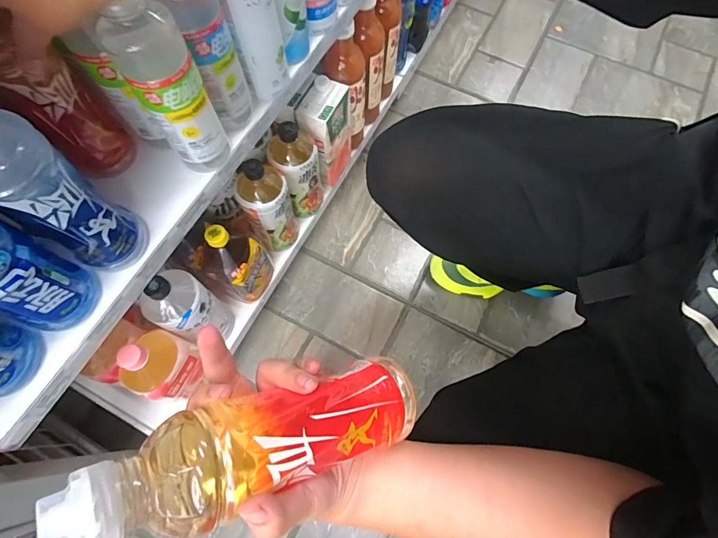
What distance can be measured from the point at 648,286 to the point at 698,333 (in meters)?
0.131

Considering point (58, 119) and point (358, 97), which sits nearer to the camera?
point (58, 119)

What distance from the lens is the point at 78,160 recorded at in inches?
17.12

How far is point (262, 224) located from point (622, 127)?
0.519m

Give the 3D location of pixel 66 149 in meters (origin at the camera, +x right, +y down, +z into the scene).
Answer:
(-0.317, -0.130, 0.420)

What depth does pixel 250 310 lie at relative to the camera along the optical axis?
0.737m

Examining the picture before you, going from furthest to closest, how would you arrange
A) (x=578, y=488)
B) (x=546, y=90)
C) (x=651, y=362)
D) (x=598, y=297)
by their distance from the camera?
(x=546, y=90), (x=598, y=297), (x=651, y=362), (x=578, y=488)

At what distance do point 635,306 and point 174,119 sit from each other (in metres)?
0.498

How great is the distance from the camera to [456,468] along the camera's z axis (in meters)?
0.309

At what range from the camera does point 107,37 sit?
1.043 ft

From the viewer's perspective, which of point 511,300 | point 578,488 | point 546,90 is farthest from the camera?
point 546,90

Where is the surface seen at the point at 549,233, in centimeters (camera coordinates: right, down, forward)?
(20.5, -3.9, 41.6)

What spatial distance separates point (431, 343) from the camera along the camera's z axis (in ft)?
2.627

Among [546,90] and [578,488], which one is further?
[546,90]

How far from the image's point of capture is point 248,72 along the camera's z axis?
0.469m

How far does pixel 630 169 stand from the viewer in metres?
0.390

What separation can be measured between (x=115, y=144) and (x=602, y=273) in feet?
1.858

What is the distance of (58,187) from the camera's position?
317 mm

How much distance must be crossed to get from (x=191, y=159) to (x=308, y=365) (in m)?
0.297

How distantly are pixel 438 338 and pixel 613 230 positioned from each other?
446 mm

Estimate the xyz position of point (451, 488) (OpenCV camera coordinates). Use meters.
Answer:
(0.072, 0.170, 0.301)

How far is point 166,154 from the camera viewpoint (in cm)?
48.7

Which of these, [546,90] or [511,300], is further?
[546,90]
